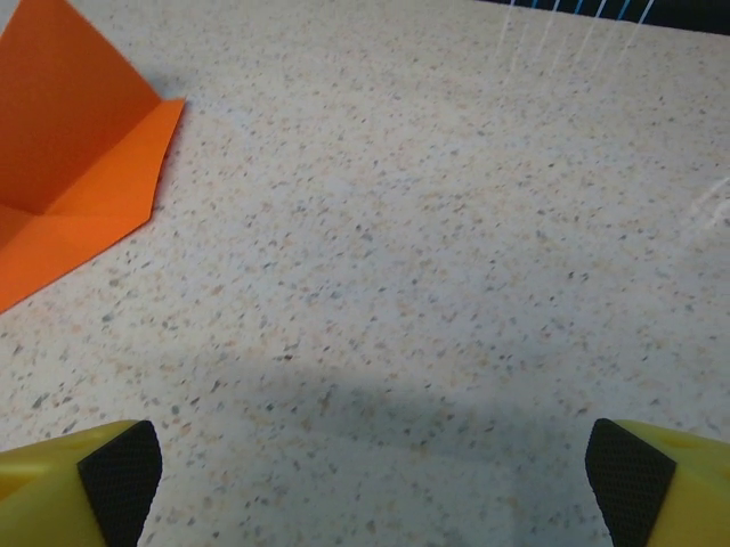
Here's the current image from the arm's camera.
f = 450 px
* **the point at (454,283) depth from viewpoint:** 20 centimetres
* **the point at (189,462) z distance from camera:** 15 centimetres
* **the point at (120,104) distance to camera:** 23 centimetres
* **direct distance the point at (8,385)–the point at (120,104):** 15 centimetres
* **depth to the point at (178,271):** 19 centimetres
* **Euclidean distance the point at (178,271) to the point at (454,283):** 12 centimetres
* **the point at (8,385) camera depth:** 16 centimetres
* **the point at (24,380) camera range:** 16 centimetres
